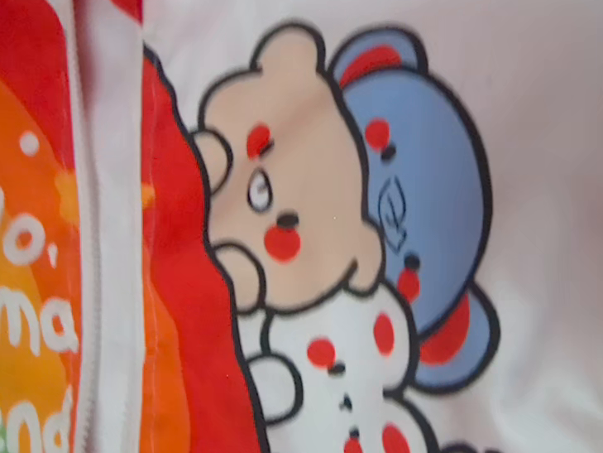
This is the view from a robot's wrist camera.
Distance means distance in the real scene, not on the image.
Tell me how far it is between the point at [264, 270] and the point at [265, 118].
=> 4.9cm
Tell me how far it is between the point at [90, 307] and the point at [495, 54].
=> 18.7cm
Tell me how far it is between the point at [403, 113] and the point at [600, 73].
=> 5.8cm
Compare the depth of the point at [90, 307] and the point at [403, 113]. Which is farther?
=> The point at [90, 307]
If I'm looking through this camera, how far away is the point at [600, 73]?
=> 13.9cm
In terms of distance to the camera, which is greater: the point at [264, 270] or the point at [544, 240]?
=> The point at [264, 270]
